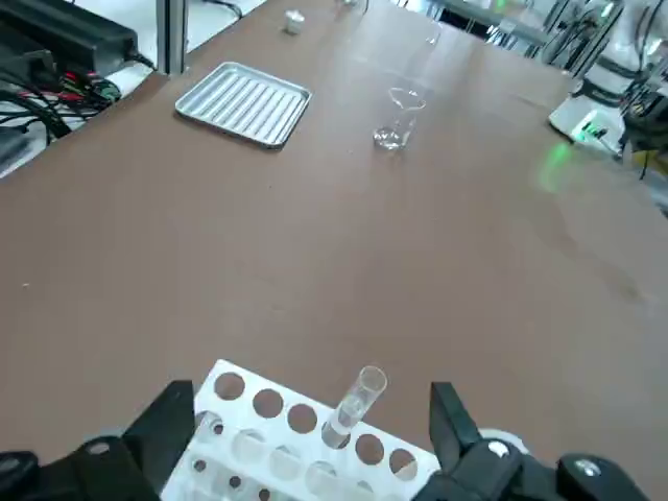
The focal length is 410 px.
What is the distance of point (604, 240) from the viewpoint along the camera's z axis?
82.7 cm

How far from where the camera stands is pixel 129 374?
38.6 cm

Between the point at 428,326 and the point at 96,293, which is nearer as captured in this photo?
the point at 96,293

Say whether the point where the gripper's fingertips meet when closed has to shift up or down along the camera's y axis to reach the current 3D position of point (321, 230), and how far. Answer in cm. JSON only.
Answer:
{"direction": "up", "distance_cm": 8.9}

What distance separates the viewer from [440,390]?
12.9 centimetres

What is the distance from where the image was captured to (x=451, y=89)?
1.159m

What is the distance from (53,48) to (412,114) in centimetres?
71.8

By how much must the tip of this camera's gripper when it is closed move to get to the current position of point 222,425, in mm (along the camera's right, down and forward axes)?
(-73, 71, 133)

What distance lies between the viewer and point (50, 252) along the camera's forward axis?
17.66 inches

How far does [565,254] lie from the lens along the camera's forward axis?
2.448ft

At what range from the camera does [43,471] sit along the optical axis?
0.097 meters

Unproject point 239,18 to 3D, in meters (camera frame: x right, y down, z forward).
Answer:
(-0.258, -0.638, 1.077)

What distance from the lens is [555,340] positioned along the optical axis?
585 mm

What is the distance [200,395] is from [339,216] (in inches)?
15.28

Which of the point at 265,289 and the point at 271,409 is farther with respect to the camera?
the point at 265,289

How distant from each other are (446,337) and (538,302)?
0.666 feet

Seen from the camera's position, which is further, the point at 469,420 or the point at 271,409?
the point at 271,409

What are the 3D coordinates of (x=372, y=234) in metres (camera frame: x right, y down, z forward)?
(0.056, -0.034, 0.628)

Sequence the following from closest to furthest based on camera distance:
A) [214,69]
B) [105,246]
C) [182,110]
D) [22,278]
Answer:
[22,278]
[105,246]
[182,110]
[214,69]

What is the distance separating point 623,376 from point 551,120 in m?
0.895

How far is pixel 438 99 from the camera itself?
1081 mm

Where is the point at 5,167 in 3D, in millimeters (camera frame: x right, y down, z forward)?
(-422, -113, 513)

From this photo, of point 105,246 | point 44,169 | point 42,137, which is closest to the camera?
point 105,246

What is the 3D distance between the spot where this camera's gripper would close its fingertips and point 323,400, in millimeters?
286

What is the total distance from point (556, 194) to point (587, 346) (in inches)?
16.85

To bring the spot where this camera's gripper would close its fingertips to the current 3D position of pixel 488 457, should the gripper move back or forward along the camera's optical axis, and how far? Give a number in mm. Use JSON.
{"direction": "back", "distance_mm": 64}

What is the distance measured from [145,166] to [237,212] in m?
0.152
